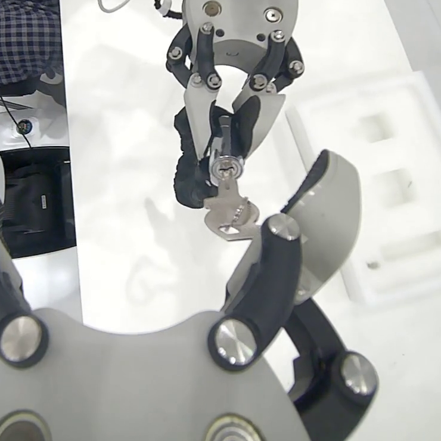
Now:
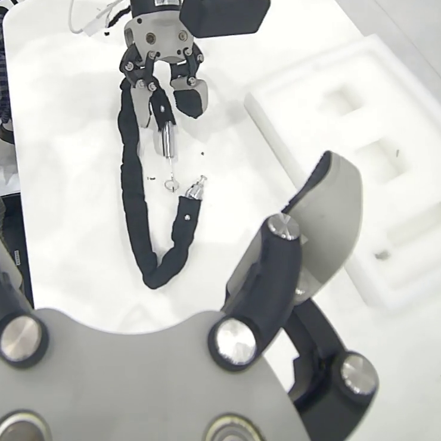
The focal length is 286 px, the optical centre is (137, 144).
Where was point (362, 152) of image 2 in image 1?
[379, 178]
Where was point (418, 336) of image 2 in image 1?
[385, 330]
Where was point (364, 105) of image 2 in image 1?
[394, 136]
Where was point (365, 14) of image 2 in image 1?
[414, 13]
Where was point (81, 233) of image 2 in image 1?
[123, 202]
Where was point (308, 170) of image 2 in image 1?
hidden
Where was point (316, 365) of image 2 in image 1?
on the gripper
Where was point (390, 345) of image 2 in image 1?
[361, 332]
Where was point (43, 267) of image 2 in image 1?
[88, 225]
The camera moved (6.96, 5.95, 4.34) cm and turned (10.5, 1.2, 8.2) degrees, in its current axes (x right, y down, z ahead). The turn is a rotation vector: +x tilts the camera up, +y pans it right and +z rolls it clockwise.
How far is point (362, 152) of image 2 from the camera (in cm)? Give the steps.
In image 1: (379, 178)
Lens distortion: too large to triangulate
Depth by eye ≈ 34.7 cm
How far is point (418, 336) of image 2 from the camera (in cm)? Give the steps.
In image 1: (385, 330)
Lens distortion: too large to triangulate
Depth by eye ≈ 29.0 cm
